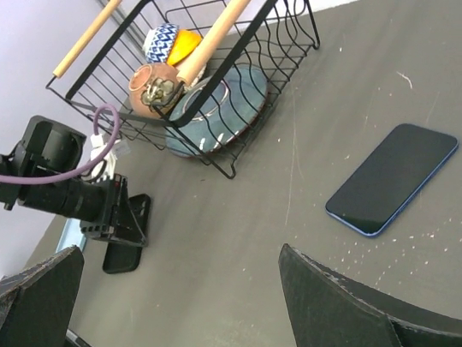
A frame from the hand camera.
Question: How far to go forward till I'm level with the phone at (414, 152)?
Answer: 0.212m

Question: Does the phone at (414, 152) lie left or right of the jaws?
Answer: right

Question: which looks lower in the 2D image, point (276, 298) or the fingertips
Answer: point (276, 298)

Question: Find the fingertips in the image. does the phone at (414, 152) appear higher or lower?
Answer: higher

